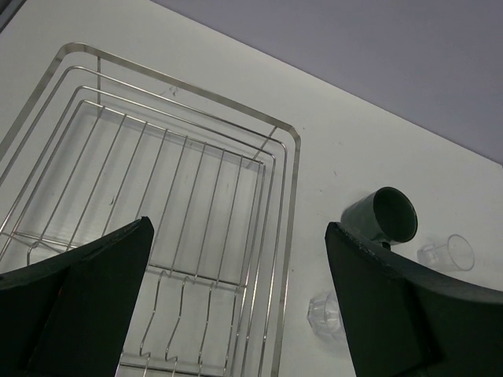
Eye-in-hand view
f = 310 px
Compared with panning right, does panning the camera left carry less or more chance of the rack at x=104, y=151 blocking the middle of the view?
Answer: more
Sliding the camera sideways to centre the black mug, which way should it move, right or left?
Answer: right
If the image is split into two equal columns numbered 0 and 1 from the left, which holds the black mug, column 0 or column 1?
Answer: column 1
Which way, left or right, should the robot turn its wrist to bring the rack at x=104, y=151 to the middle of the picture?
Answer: left
